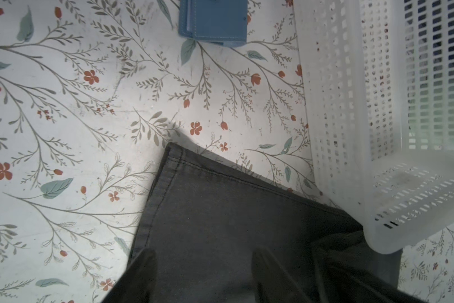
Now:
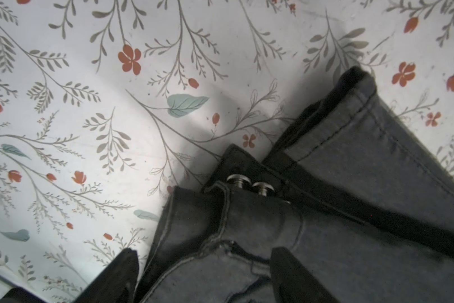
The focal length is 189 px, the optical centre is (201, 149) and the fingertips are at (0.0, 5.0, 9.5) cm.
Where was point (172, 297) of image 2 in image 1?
out of view
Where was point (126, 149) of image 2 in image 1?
[15, 235]
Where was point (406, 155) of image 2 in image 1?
[221, 177]
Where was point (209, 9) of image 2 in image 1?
[55, 125]
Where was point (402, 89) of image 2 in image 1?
[198, 136]
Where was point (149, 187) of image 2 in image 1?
[44, 258]
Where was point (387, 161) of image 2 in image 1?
[210, 185]
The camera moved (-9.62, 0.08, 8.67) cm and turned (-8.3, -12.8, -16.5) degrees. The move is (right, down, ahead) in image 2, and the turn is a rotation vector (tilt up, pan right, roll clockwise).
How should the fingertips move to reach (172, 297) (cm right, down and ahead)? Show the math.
Same point in image 1: out of view, so can't triangulate
Depth ≈ 13.5 cm
Right of the camera ≈ -2.1 cm
Down from the camera ≈ 9.9 cm
Offset = (right, down, depth) − fingertips = (-2.1, 9.9, 13.5) − (0.0, 5.0, 9.5) = (-2.1, 4.9, 4.0) cm
Between the fingers? no
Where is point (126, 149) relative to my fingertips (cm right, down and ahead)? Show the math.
Same point in image 1: (15, 235)
Lens distortion: small
With the camera's turn undone = (15, 235) rotated by (8.3, 12.8, 16.5) degrees = (79, 154)
Disparity in x = 79 − 126 = -47 px
Pixels from centre = 79 − 201 = -122 px
Depth = (focal length × move right − pixels from centre × move ahead) / disparity = (189 × (-9.62) − (-122) × 8.67) / (-47) = (-1818.18 − (-1057.74)) / (-47) = -760.44 / (-47) = 16.2 cm
Right of the camera = (x − centre x) × depth / focal length = (126 − 201) × 16.2 / 189 = -6.4 cm
Down from the camera = (y − centre y) × depth / focal length = (149 − 149) × 16.2 / 189 = 0.0 cm
Offset = (right, down, depth) − fingertips = (-6.4, 0.0, 16.2) − (0.0, 5.0, 9.5) = (-6.4, -5.0, 6.7) cm
Between the fingers? no
